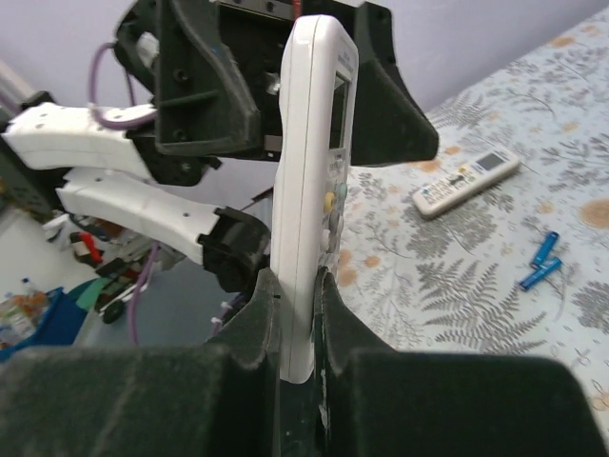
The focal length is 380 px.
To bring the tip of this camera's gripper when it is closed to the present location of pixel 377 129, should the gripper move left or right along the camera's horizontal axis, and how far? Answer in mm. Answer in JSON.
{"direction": "right", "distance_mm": 43}

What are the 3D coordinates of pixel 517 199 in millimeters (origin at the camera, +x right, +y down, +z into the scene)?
(248, -39, 433)

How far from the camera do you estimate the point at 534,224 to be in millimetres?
398

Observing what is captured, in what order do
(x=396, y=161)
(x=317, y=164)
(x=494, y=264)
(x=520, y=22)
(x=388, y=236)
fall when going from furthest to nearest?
(x=520, y=22) > (x=388, y=236) > (x=494, y=264) > (x=396, y=161) > (x=317, y=164)

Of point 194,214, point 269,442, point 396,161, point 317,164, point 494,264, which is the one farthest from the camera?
point 194,214

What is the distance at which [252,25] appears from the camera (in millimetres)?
221

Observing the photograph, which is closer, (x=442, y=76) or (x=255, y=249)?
(x=255, y=249)

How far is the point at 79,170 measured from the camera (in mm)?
463

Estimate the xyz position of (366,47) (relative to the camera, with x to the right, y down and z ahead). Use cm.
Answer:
(3.7, -11.0, 22.1)

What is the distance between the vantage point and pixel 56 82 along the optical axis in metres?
0.617

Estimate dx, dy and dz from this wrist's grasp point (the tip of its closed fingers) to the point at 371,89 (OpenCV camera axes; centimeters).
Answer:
(4.0, -10.2, 6.7)

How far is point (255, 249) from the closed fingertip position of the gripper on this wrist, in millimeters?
320

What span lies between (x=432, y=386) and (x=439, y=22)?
72.8cm

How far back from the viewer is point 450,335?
0.364 meters

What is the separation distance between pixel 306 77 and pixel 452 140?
1.723ft

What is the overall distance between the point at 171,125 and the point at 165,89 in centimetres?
1.7

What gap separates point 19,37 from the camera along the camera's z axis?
1.895ft

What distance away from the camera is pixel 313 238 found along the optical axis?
12.9 cm

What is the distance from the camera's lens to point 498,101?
1.917 ft

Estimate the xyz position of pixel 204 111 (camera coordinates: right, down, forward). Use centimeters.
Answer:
(-4.8, -5.8, 17.9)

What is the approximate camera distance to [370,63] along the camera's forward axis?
0.216 metres

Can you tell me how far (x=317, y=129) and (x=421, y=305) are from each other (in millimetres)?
330

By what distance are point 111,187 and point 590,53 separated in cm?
69.5

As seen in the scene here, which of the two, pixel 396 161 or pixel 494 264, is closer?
pixel 396 161

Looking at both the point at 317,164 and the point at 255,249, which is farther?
the point at 255,249

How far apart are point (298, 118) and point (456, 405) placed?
0.104 m

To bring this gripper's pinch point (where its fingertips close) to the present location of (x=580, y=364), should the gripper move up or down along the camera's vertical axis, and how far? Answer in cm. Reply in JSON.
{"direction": "down", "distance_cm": 8.4}
